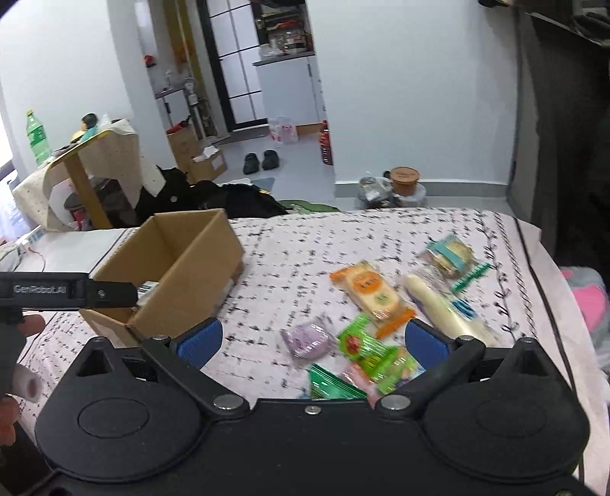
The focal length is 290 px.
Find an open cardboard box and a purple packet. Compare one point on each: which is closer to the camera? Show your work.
Open cardboard box: at (191, 267), depth ≈ 30.0 cm
Purple packet: at (309, 340), depth ≈ 26.9 cm
Comparison: 26.9 < 30.0
Answer: purple packet
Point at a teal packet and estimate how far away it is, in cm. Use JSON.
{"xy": [450, 254], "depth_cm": 31.0}
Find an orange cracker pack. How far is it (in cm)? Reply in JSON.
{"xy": [372, 294], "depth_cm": 29.0}
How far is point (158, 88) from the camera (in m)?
2.306
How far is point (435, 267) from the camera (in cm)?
31.6
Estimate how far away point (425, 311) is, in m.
0.266
